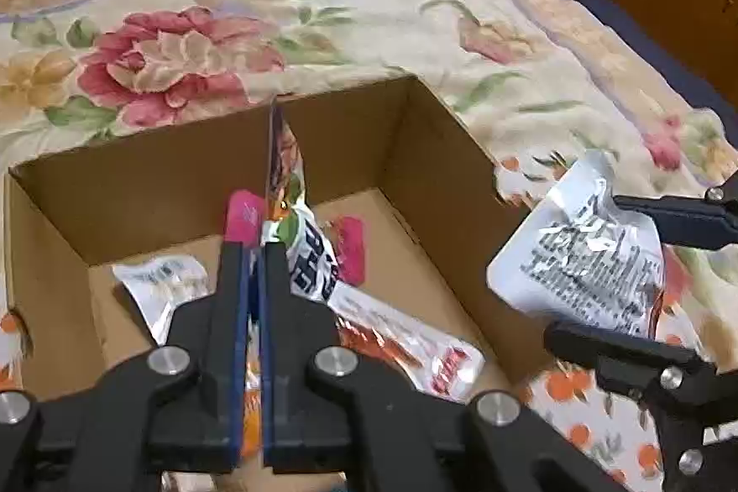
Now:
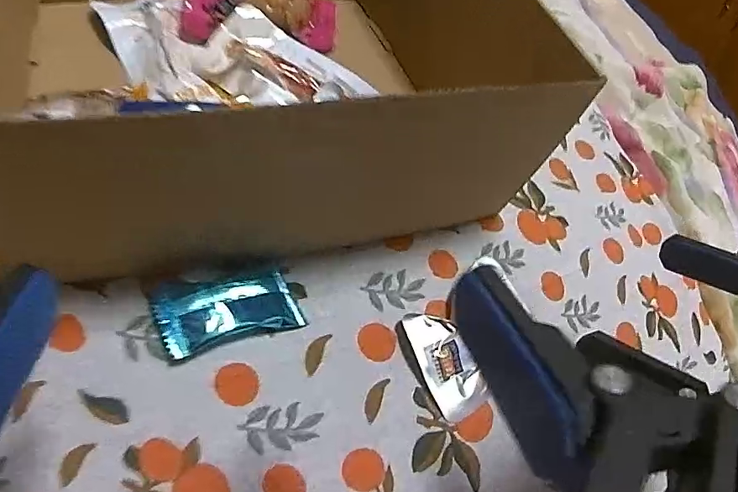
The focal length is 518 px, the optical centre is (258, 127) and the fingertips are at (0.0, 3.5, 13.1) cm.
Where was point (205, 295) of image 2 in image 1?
out of view
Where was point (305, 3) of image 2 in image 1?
[335, 236]
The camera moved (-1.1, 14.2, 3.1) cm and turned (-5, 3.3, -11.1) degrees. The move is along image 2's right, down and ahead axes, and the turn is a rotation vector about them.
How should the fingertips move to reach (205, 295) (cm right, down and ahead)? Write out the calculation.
Same point in image 1: out of view, so can't triangulate
Depth ≈ 22.9 cm
Right of the camera ≈ -2.4 cm
Down from the camera ≈ 7.8 cm
From the fingertips = (right, down, depth) - fingertips = (-2.4, 7.8, 22.9) - (0.0, 3.5, 13.1) = (-2.4, 4.3, 9.8) cm
Would closing now pinch that exact spot? no
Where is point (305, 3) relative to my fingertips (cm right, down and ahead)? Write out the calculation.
Same point in image 1: (335, 236)
Lens distortion: small
Without the rotation = (335, 236) rotated by (5, -3.3, 11.1) degrees = (286, 199)
Shift in y = 199 - 3 = 196 px
Pixels from centre = 199 - 127 = 72 px
Depth = (focal length × move down - pixels from centre × move ahead) / shift = (518 × 14.2 - 72 × 3.1) / 196 = (7355.6 - 223.2) / 196 = 7132.4 / 196 = 36.4 cm
Right of the camera ≈ 3.4 cm
Down from the camera ≈ -8.9 cm
From the fingertips = (right, down, depth) - fingertips = (3.4, -8.9, 36.4) - (0.0, 3.5, 13.1) = (3.4, -12.4, 23.3) cm
Would closing now pinch that exact spot? no
